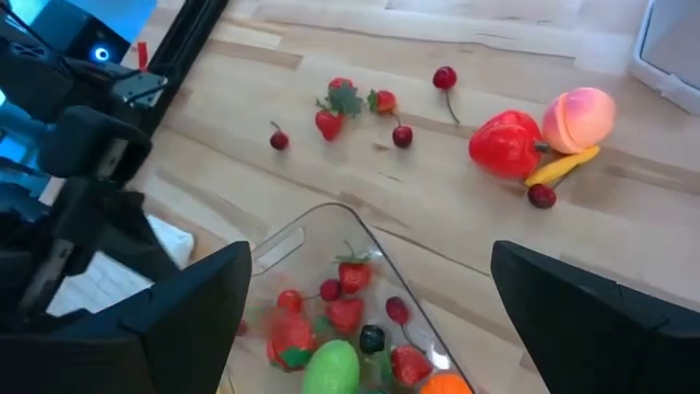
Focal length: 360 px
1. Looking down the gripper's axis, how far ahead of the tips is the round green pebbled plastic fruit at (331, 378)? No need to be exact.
0.13 m.
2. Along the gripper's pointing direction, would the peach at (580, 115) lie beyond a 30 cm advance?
No.
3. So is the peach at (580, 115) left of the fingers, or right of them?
Right.
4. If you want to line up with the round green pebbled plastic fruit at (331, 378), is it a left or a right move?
Left.
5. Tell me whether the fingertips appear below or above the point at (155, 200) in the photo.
Below.
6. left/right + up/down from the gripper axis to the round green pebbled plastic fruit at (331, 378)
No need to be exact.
Left 0.02 m / down 0.19 m.
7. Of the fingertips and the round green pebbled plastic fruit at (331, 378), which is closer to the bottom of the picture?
The round green pebbled plastic fruit at (331, 378).
